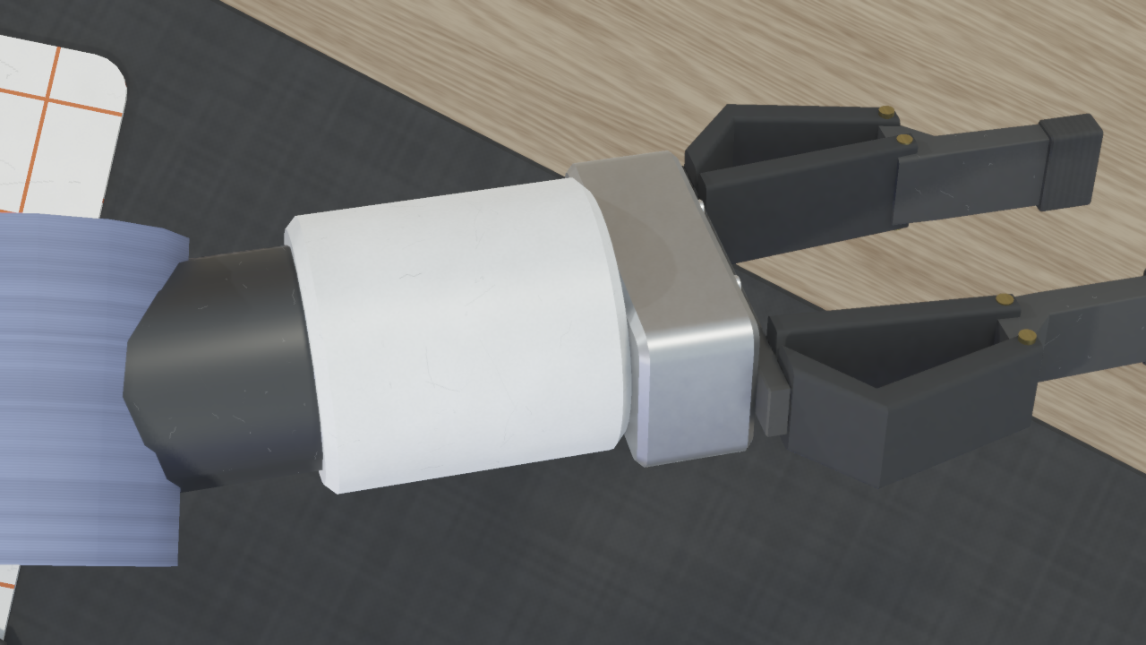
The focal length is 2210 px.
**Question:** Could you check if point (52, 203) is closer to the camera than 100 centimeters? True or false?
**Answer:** true

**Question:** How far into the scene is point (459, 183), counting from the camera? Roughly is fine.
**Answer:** 80 centimeters

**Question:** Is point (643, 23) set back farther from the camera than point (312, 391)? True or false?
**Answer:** true

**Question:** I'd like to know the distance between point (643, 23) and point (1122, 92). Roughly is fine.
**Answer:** 36 centimeters

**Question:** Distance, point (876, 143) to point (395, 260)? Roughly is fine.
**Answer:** 15 centimeters

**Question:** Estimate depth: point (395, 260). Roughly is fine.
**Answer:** 55 centimeters

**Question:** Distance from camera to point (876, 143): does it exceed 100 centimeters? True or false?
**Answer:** false

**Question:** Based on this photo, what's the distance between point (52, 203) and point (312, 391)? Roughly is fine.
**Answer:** 29 centimeters

